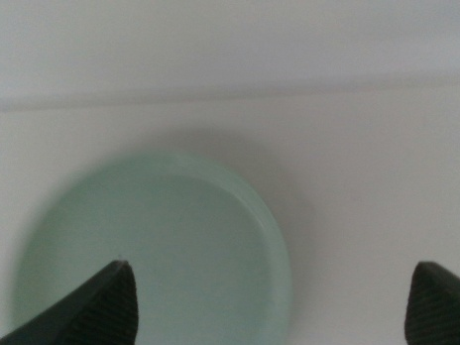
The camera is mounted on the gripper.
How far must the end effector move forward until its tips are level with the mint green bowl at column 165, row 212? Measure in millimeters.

~181 mm

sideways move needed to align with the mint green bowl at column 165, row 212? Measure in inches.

2.5 in left

